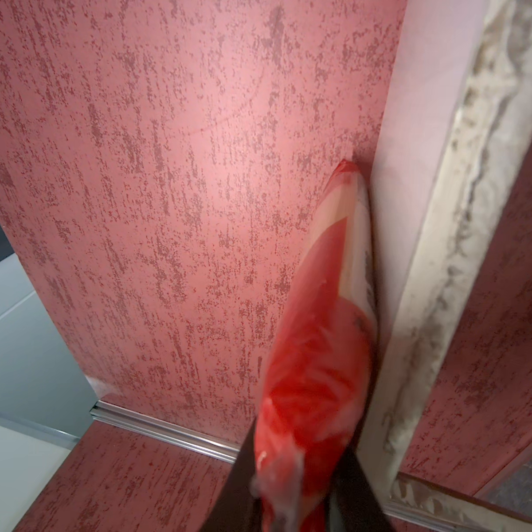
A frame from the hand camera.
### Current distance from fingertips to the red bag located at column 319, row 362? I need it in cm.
about 3.5 centimetres

